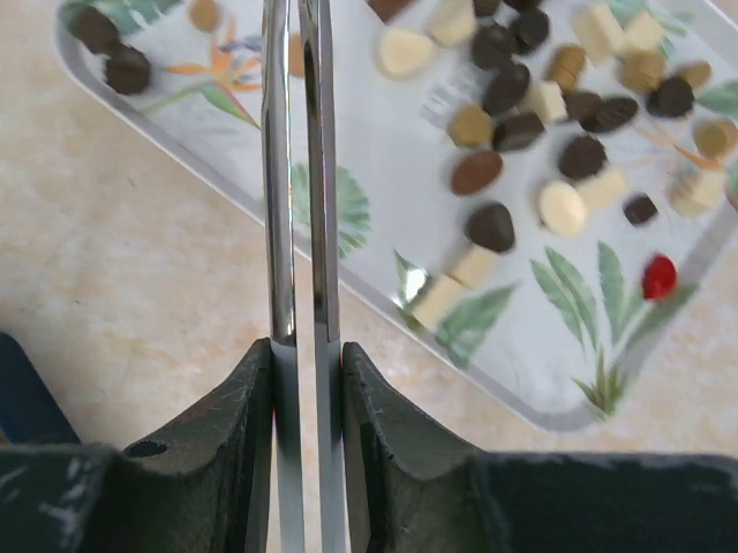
<question>Give the depth of point (268,379) relative to the camera.</question>
<answer>105 millimeters</answer>
<question>80 millimeters: is point (323,275) farther than that from the camera? Reply YES or NO.</question>
<answer>YES</answer>
<question>How far away does point (389,343) sit from the point where this was shot?</question>
<answer>343 millimeters</answer>
<question>How far apart, point to point, are point (34,332) and point (60,312)?</question>
<answer>21 millimeters</answer>
<question>Could you estimate how far point (708,129) is from the camera?</question>
<answer>370 millimeters</answer>
